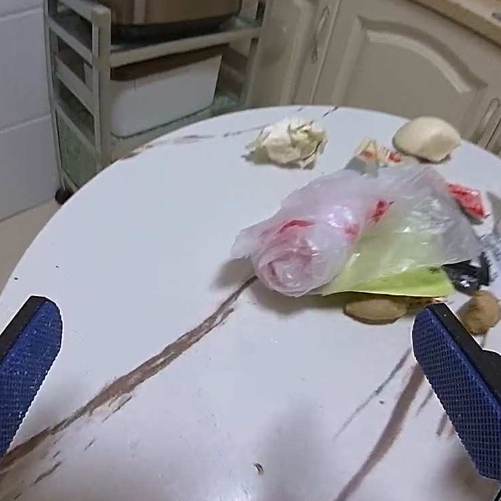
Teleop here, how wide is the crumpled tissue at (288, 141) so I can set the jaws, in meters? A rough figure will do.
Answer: roughly 0.04 metres
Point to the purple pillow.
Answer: I can't tell, because I don't see any purple pillow.
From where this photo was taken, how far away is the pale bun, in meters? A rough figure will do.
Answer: roughly 0.42 metres
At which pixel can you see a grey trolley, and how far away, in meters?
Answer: (100, 91), 0.84 metres
